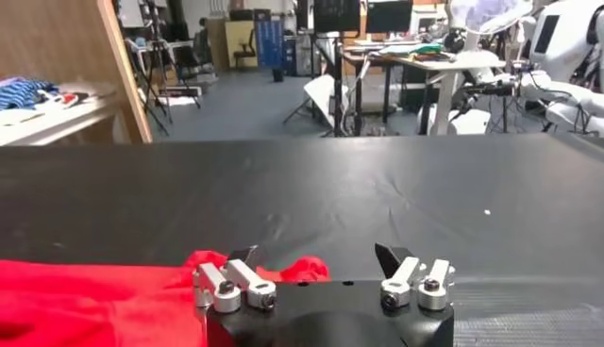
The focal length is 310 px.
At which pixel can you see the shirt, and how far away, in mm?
(94, 298), 233 mm

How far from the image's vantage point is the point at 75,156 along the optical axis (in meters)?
0.548

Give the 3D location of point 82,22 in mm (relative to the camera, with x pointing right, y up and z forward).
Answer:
(-890, 629, 1235)

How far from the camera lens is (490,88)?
1294 mm

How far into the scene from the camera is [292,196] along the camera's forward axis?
39.4 centimetres

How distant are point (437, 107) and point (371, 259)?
1470 mm

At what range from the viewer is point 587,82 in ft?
4.699

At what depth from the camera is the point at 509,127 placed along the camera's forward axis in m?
2.837

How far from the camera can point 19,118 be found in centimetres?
78.6

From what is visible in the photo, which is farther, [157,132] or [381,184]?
[157,132]

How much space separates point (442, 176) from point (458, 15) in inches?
96.98

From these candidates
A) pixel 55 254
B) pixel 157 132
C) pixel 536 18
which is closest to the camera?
pixel 55 254

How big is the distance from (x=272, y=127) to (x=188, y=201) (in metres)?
2.981

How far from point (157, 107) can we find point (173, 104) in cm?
28.6

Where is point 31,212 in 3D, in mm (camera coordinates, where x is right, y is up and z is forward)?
(-345, -43, 389)

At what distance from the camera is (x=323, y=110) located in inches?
120.95

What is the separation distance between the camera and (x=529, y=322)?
0.220m

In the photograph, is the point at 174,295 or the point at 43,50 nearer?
the point at 174,295
